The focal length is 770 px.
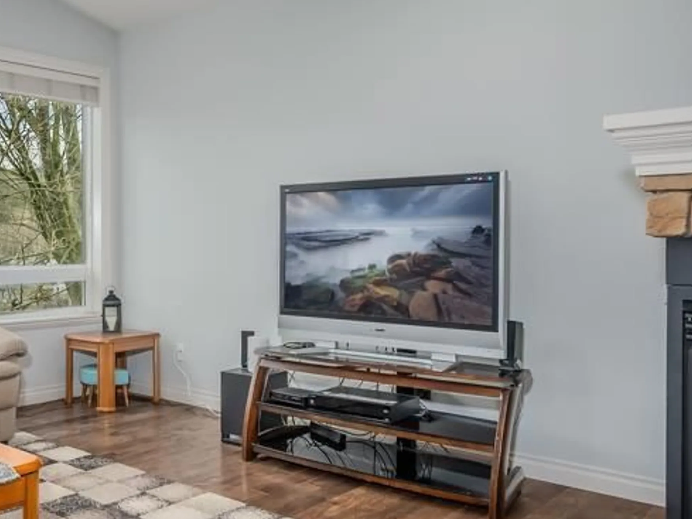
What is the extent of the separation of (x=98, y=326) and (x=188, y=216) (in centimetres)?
115

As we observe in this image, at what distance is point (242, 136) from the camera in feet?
15.9

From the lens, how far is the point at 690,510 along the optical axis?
8.07ft

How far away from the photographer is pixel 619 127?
7.92 ft

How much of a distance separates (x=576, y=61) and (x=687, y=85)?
0.46 meters

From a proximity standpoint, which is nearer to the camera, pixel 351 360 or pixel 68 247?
pixel 351 360

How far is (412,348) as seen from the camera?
3.73m

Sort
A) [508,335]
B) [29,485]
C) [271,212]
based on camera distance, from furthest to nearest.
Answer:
[271,212]
[508,335]
[29,485]

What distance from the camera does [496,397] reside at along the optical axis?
347 centimetres

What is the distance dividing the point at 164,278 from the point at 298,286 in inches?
61.4

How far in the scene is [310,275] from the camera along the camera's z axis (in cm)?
404

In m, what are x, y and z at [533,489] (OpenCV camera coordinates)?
(0.81, 1.04, 3.73)

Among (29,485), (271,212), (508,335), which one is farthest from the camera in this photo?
(271,212)

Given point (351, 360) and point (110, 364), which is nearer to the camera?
point (351, 360)

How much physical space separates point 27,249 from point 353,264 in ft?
8.45

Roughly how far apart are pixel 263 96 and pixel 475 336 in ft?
6.80

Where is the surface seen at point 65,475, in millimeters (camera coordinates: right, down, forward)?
(-1313, 1023, 3435)

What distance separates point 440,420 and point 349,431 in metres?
0.62

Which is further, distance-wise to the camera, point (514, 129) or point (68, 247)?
point (68, 247)

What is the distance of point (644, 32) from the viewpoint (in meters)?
3.55

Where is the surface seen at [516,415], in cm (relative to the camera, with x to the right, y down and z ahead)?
(68, 65, 344)

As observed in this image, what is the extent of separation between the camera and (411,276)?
373 centimetres

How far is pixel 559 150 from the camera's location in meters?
3.77
